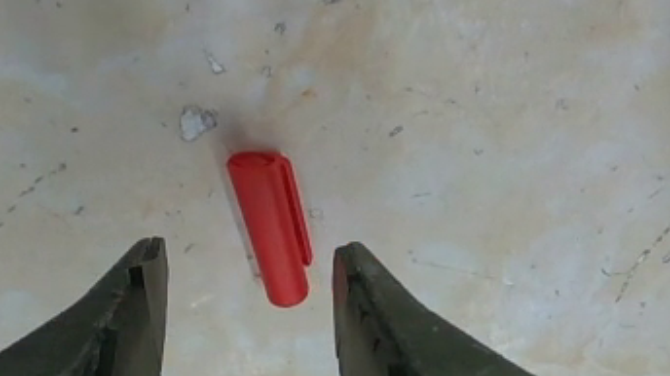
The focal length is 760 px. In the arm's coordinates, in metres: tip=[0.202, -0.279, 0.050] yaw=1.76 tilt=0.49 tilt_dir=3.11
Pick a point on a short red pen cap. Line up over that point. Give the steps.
Short red pen cap: at (273, 228)
Spot straight below the gripper: (238, 193)
Error right in the image ≈ 0.007 m
Error up in the image ≈ -0.010 m
Image right, in the arm's axes = (cos(yaw), sin(yaw)) = (cos(1.76), sin(1.76)) = (-0.188, 0.982)
Image up, in the arm's axes = (-sin(yaw), cos(yaw)) = (-0.982, -0.188)
Move = error right × image right + error up × image up = 0.007 × (-0.188, 0.982) + (-0.010) × (-0.982, -0.188) = (0.009, 0.009) m
Goal = tip + move = (0.202, -0.279) + (0.009, 0.009) = (0.211, -0.270) m
Distance to move = √(0.009² + 0.009²) = 0.013 m
Lined up before the move (within 0.02 m)? 0.013 < 0.02, so yes
